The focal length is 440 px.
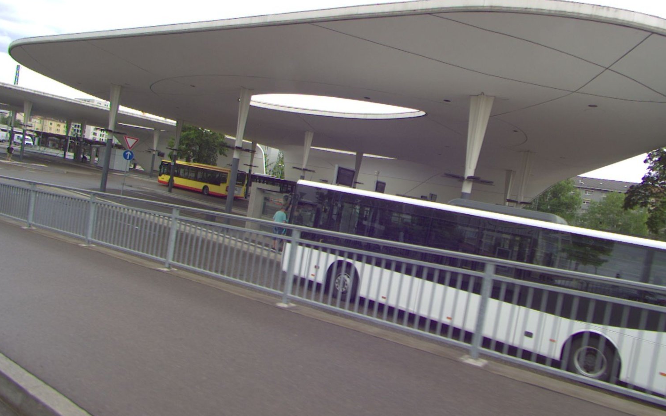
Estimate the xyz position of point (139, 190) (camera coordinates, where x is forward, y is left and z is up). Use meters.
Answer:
(39.54, 16.61, 1.39)

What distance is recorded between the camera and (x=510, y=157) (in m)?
26.3

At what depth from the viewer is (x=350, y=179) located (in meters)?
17.9

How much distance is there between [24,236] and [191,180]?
42662 mm

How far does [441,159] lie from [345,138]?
798 centimetres

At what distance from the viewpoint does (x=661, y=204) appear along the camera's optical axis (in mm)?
19233

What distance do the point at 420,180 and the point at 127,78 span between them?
32694 millimetres

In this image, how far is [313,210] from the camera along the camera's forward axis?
13289mm

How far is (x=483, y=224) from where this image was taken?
33.1 feet

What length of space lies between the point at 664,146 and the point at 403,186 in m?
33.0

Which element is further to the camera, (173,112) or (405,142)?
(173,112)

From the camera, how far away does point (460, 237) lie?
11912 mm

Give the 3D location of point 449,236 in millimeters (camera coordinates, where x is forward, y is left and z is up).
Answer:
(12083, -3282, -758)

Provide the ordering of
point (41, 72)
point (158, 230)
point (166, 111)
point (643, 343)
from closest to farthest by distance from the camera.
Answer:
point (158, 230)
point (643, 343)
point (41, 72)
point (166, 111)

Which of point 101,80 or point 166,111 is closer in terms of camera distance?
point 101,80

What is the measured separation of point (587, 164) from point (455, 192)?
21904 millimetres

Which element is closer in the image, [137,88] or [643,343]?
[643,343]

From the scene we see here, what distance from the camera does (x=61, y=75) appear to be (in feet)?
93.9

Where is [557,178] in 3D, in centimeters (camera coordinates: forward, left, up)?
(3564, -1899, 238)

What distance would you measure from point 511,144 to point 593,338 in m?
15.2

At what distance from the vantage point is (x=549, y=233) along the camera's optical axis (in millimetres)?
9300

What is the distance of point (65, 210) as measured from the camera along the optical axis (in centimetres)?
925

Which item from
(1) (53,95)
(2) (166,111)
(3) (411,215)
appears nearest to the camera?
(3) (411,215)
